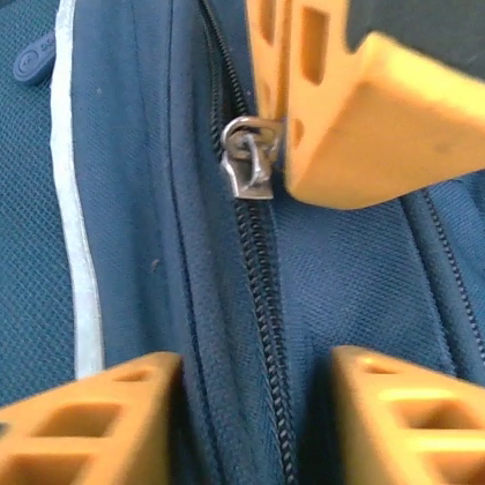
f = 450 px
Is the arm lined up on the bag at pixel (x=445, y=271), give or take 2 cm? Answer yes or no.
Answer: no
